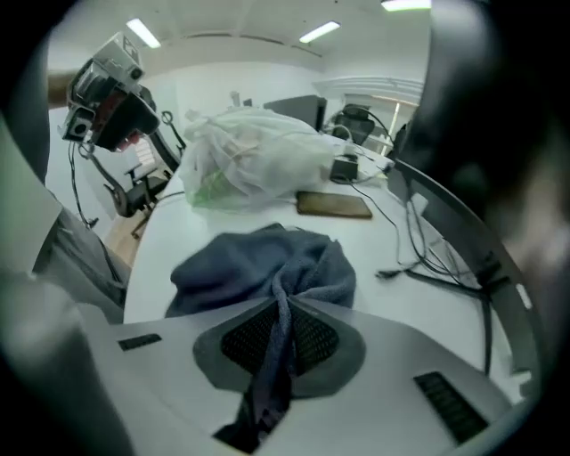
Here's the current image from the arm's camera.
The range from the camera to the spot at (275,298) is 10 centimetres.
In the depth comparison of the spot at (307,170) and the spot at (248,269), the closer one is the spot at (248,269).
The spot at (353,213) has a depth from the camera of 24 centimetres.
